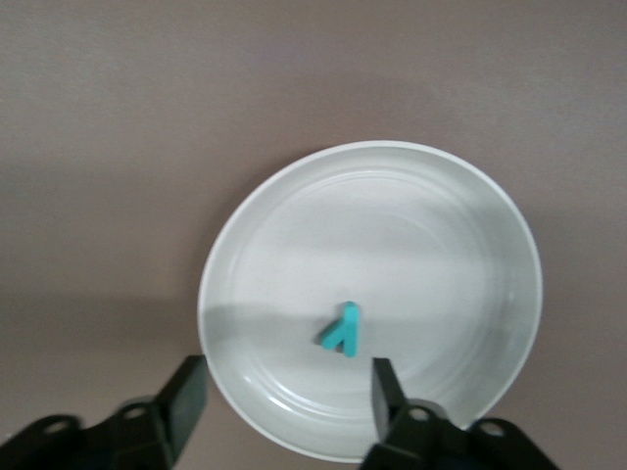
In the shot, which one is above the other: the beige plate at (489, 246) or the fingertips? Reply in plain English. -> In the shot, the beige plate at (489, 246) is above the fingertips.
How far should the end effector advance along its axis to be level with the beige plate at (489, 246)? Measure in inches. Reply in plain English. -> Projected onto the approach axis, the distance from the fingertips to the beige plate at (489, 246) comes to 2.5 inches.
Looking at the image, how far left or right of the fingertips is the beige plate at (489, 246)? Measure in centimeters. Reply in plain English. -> The lateral move that lines the hand up with the beige plate at (489, 246) is 11.3 centimeters right.
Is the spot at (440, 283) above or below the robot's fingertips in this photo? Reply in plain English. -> The spot at (440, 283) appears above the robot's fingertips in the photo.
